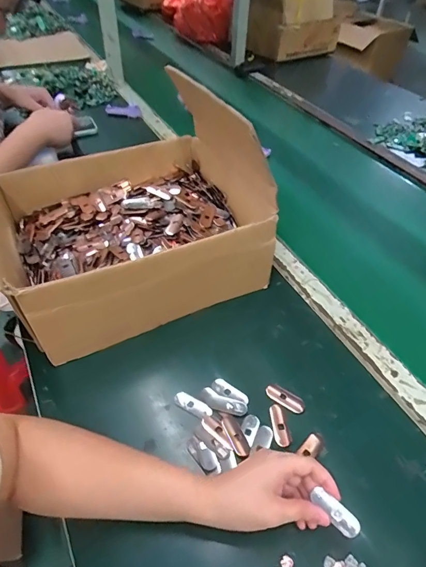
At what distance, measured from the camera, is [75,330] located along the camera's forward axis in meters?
0.469

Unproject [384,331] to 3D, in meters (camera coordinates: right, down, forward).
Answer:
(0.427, 0.119, 0.933)

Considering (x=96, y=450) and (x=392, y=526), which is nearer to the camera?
(x=96, y=450)

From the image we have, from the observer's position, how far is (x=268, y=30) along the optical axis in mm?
1305

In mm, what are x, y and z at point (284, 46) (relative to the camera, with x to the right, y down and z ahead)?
(235, -785, 1245)

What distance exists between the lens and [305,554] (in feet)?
1.196

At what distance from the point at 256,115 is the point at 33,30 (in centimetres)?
85.7

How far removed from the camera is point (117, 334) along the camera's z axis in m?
0.508

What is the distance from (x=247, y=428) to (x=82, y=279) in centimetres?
26.1

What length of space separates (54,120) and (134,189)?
270mm

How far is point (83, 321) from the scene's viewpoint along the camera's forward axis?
46.6 cm

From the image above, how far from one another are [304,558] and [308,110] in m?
1.064

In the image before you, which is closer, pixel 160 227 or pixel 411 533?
pixel 411 533

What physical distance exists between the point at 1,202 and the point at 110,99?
58.0cm

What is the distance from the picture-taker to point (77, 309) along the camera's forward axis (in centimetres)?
45.1

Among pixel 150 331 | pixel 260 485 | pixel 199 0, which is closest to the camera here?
pixel 260 485

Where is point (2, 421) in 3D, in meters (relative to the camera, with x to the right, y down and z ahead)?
(-0.213, 0.139, 0.380)

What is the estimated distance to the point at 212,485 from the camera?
36.5 cm

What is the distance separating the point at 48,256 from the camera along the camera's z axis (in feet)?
1.885

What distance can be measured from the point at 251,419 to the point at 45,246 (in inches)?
15.76

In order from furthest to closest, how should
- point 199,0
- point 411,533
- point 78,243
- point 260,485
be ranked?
point 199,0 → point 78,243 → point 411,533 → point 260,485

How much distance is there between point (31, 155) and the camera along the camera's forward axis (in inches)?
32.04

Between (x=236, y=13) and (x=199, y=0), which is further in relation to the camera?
(x=199, y=0)
